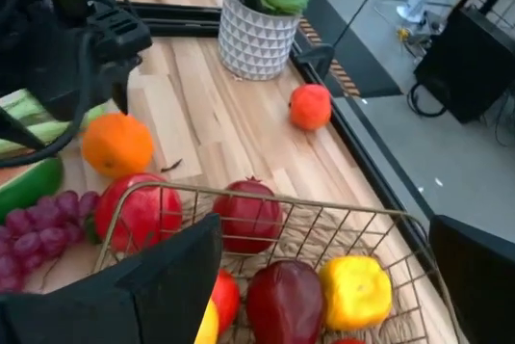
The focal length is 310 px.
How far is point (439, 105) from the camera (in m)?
2.298
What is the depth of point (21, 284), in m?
0.283
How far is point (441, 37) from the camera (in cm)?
218.1
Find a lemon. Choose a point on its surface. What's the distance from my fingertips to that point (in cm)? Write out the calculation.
Where the fingertips would meet: at (332, 225), depth ≈ 10.9 cm
Lemon: at (354, 292), depth ≈ 30.9 cm
Forward = object depth - fingertip depth = 30.9 - 10.9 = 20.0 cm
Right of the fingertips ≈ 4.2 cm
Down from the fingertips ≈ 10.0 cm
Total distance = √(forward² + right² + down²) = √(20.0² + 4.2² + 10.0²) = 22.8 cm
